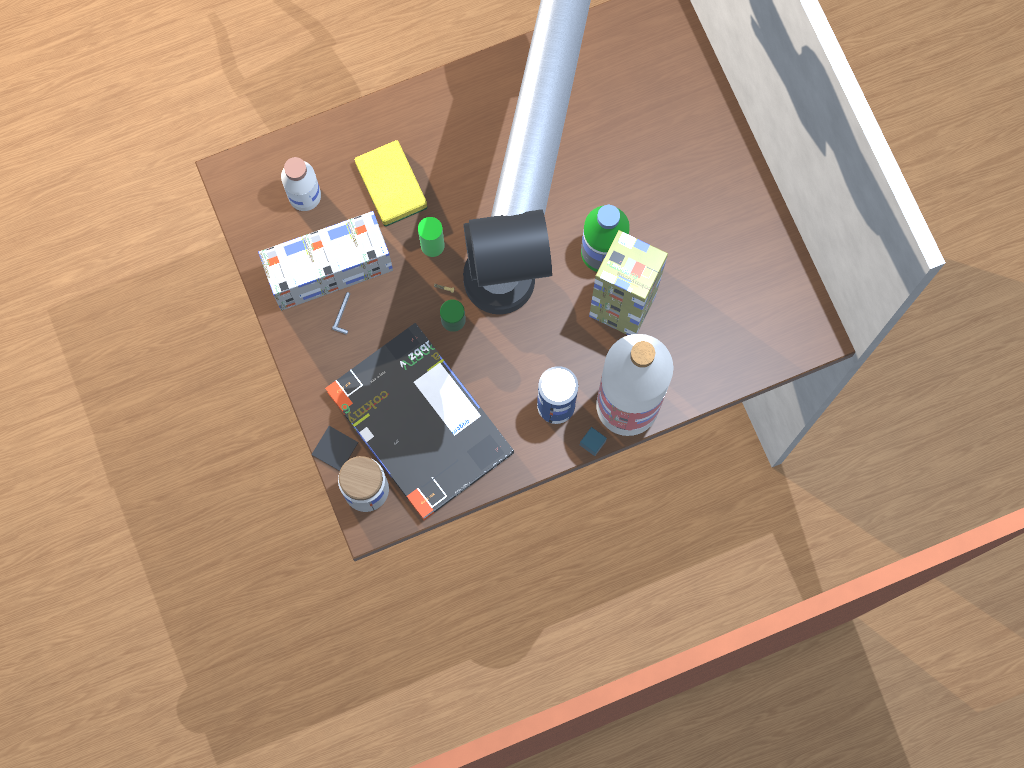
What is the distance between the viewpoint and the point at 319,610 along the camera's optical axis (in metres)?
3.375

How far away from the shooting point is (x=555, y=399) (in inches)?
95.23

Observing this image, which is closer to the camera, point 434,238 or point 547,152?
point 547,152

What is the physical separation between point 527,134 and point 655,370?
0.365m

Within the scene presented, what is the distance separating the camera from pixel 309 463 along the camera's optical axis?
343.5 cm

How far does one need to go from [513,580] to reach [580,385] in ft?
2.977

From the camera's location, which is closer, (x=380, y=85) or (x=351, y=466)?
(x=351, y=466)

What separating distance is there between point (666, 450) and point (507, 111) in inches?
39.08

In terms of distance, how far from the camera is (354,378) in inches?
99.79

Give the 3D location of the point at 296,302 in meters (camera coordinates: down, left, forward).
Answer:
(-0.115, 0.304, 2.572)

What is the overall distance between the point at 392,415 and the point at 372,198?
0.317 m

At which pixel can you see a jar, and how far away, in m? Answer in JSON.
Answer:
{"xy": [363, 484], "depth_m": 2.425}

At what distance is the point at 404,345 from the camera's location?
8.349ft

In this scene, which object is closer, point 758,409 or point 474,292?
point 474,292

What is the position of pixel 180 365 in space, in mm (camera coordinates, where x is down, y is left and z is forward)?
(-35, 631, 3477)

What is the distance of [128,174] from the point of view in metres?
3.560

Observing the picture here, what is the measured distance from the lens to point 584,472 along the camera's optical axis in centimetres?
343.1

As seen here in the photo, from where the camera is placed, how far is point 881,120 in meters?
3.583

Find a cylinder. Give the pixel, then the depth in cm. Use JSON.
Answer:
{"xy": [431, 236], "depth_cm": 252.4}
